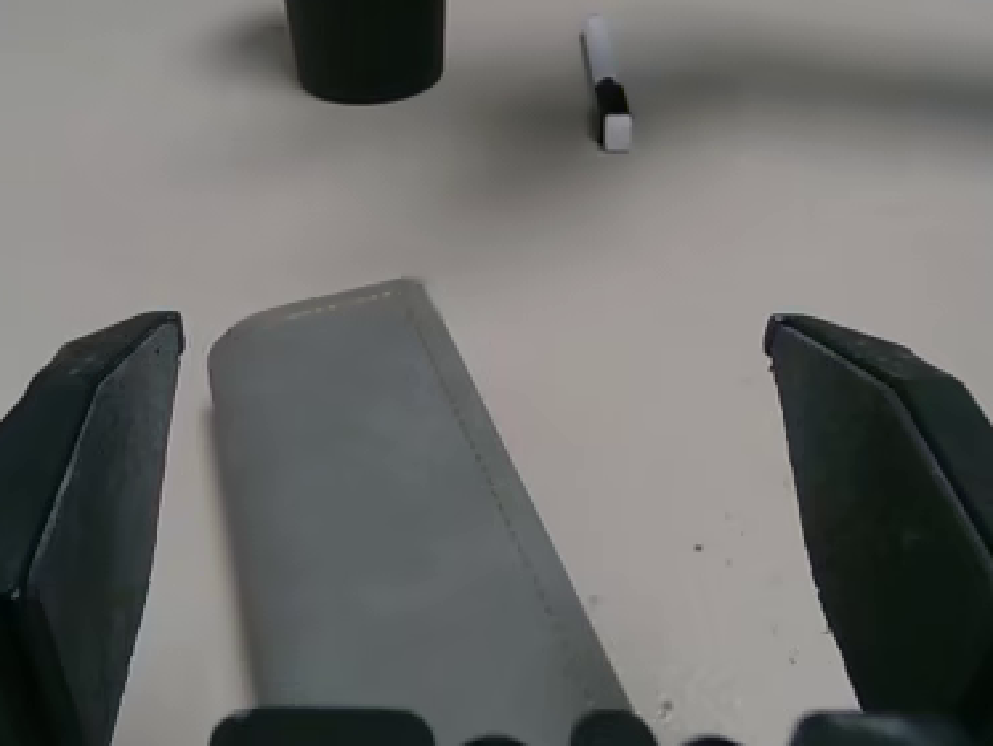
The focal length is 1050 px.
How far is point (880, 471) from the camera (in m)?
0.096
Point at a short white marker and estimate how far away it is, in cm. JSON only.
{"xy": [609, 112], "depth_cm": 36.8}
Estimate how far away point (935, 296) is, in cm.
28.6
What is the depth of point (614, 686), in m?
0.172
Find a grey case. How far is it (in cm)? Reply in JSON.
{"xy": [404, 582], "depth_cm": 18.3}
